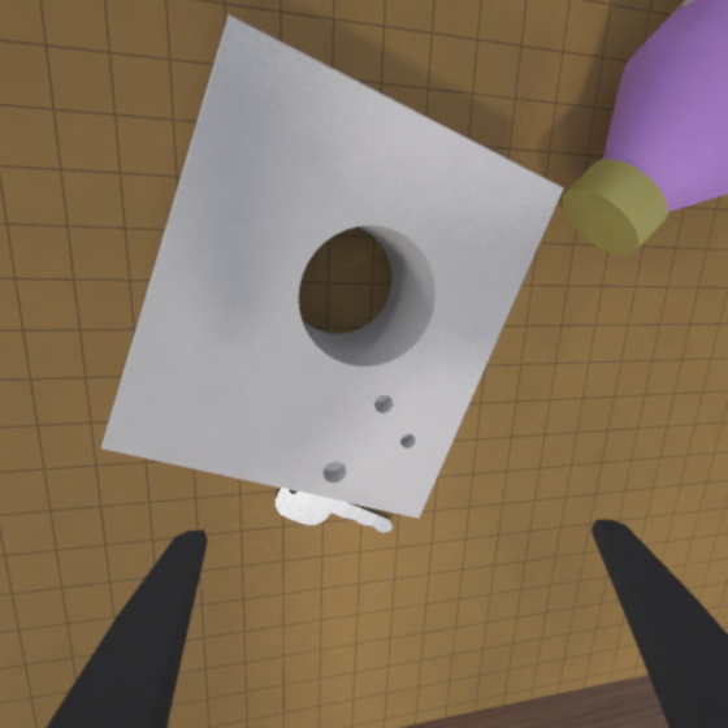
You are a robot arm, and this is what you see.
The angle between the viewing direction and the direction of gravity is 21°.
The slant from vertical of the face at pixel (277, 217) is 90°.
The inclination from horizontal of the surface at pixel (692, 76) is 58°.
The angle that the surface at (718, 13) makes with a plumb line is 27°.
